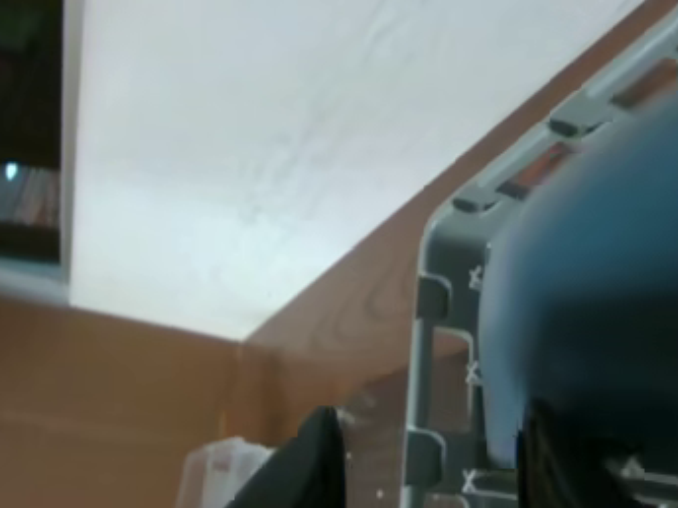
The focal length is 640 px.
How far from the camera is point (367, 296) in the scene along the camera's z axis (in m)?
0.772

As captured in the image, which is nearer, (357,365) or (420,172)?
(420,172)

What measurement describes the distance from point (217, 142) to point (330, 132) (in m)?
0.130

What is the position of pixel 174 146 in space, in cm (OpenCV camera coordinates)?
(-17.4, -11.7, 71.0)

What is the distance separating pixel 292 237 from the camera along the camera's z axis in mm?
874

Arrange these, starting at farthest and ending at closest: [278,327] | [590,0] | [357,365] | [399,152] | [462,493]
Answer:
[278,327], [357,365], [399,152], [590,0], [462,493]

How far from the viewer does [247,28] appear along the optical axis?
512mm

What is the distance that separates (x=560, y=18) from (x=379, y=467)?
0.428 meters

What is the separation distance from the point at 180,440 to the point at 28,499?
0.265m

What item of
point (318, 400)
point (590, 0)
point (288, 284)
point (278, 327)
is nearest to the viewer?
point (590, 0)

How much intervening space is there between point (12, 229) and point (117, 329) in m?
0.292

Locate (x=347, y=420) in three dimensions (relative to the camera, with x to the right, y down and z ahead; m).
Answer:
(0.013, 0.183, 0.721)

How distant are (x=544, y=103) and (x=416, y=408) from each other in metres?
0.275

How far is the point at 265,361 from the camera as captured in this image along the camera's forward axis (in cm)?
118.4

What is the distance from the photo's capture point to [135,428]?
1.307 m

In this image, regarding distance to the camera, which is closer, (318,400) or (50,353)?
(318,400)

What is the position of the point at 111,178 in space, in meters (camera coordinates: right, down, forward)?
(-0.272, -0.094, 0.811)

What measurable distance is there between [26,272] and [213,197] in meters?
0.681

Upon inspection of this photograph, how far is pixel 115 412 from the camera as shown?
1.305 meters

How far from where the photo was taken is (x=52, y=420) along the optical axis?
126.6 cm

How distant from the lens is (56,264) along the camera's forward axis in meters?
1.284

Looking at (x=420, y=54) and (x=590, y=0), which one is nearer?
(x=590, y=0)

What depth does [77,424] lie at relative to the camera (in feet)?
4.193
